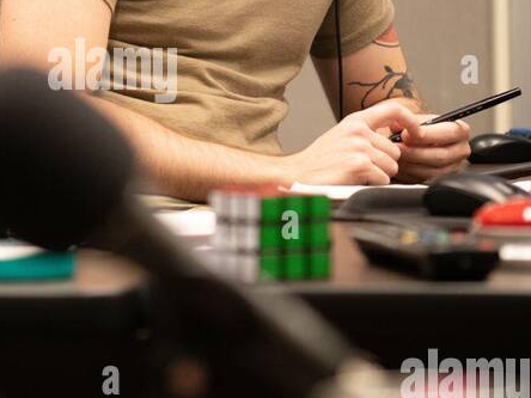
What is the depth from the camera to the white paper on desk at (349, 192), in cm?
150.5
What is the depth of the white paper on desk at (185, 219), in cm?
125.0
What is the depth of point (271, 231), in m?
1.054
